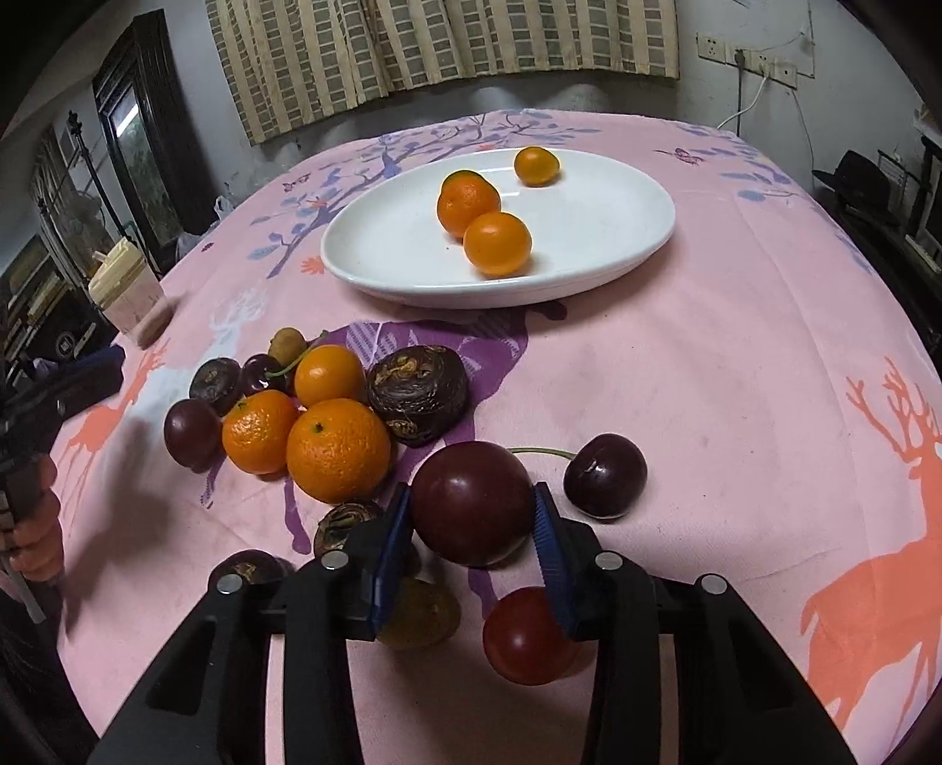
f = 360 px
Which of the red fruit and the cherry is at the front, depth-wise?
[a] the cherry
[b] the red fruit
b
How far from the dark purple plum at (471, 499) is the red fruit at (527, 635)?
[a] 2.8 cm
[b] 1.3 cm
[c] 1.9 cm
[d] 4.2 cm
d
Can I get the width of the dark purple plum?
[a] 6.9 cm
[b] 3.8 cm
b
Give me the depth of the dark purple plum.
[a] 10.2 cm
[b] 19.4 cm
a
